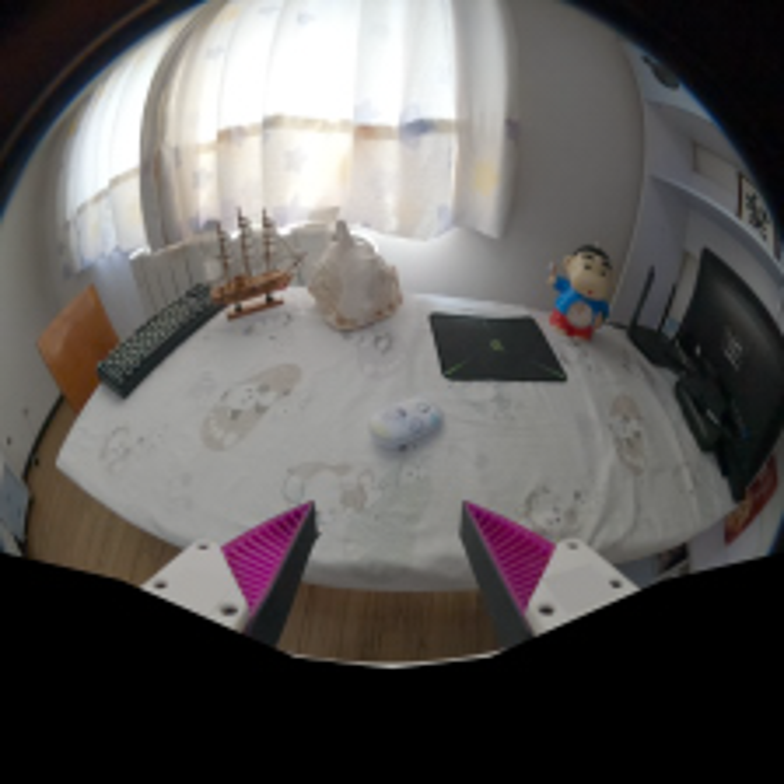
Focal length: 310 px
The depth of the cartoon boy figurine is 22.2 inches.
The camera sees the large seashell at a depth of 21.1 inches.
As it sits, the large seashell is 5.3 inches tall.
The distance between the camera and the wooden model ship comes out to 22.1 inches.
